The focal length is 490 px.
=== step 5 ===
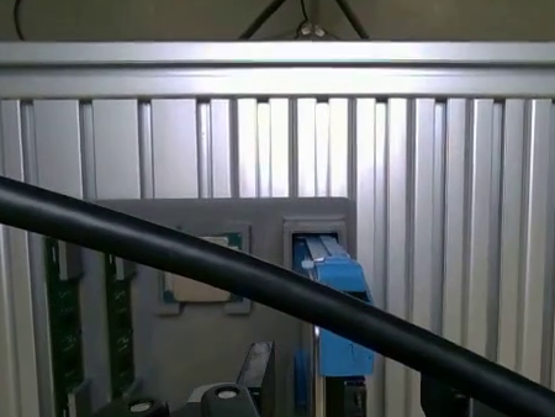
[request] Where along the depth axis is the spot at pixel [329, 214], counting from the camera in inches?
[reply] 12.7
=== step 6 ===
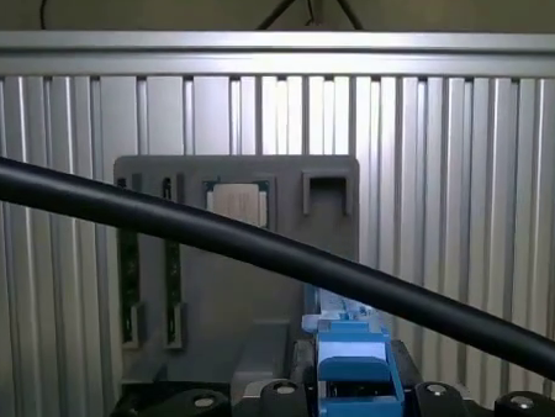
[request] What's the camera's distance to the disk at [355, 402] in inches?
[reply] 4.2
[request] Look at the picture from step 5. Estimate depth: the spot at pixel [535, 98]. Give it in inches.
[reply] 12.7
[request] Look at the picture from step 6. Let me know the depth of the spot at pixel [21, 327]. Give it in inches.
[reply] 17.2
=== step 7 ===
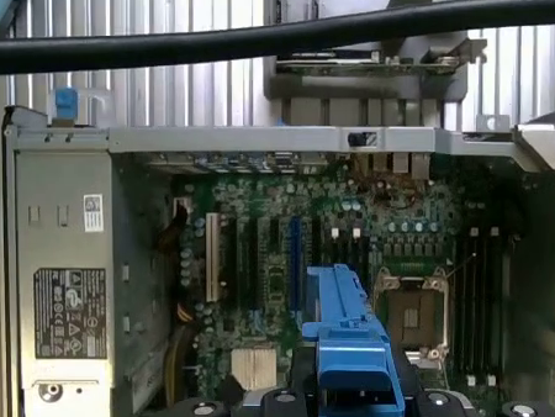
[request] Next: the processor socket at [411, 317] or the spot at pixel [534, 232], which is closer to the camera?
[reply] spot at pixel [534, 232]
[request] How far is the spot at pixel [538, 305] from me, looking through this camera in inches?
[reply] 15.5
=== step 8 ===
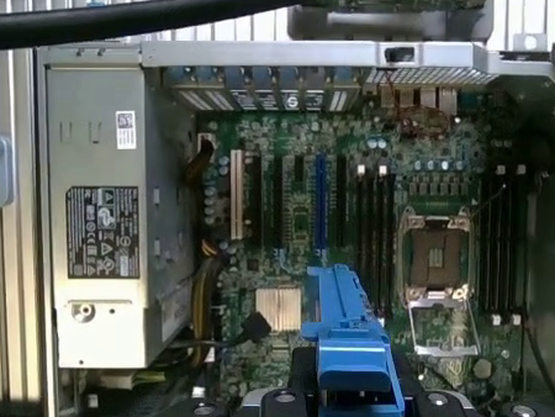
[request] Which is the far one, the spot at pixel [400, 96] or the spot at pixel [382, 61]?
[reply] spot at pixel [400, 96]
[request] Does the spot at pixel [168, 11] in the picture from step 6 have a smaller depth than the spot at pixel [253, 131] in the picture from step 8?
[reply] No
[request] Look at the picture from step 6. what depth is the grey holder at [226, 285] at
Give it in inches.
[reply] 16.4
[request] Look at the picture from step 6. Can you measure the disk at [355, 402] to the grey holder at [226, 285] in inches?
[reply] 12.5
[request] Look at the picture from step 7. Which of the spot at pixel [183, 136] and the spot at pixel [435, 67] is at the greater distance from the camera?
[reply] spot at pixel [435, 67]
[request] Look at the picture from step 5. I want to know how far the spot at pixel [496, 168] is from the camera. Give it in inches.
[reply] 12.9
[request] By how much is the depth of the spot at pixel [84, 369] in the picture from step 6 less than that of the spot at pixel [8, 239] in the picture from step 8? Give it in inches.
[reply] 3.3
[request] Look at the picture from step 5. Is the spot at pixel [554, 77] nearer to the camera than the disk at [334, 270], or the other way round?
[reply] disk at [334, 270]
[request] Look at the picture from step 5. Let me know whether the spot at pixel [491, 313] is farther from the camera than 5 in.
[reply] Yes
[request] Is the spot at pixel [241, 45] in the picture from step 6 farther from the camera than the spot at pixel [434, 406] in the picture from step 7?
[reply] Yes
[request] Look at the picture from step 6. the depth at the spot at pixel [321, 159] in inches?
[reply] 16.2
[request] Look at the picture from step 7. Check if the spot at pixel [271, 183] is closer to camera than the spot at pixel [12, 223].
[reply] No
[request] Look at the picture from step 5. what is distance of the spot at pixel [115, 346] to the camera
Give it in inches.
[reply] 12.3
